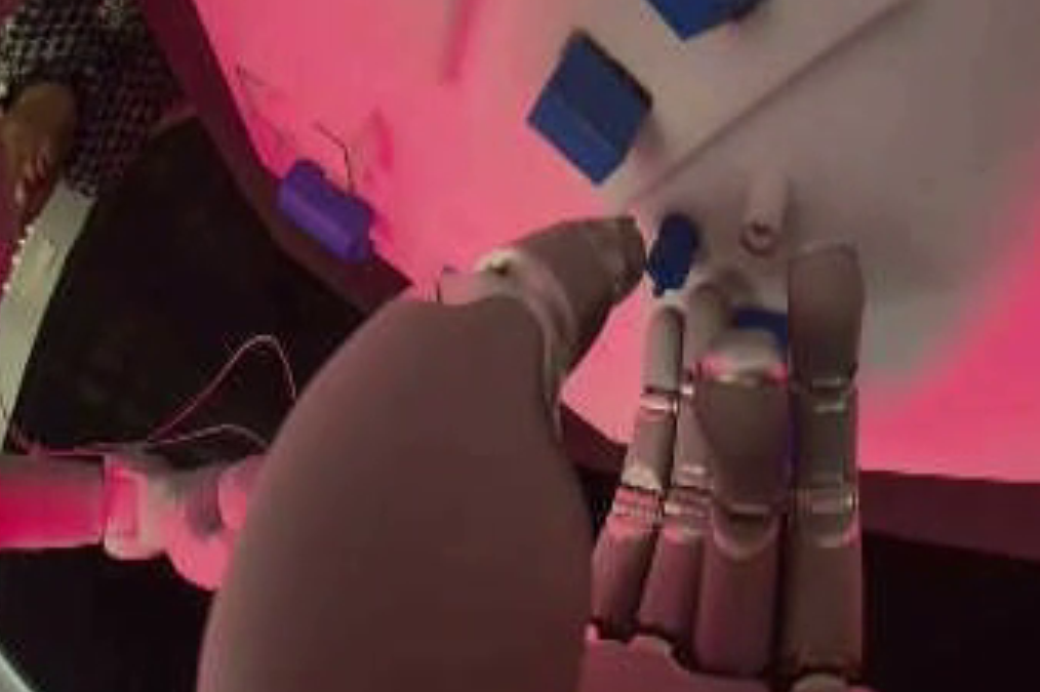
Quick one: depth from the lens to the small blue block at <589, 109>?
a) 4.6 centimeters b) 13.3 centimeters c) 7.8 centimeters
c
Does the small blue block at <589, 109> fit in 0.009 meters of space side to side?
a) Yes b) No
b
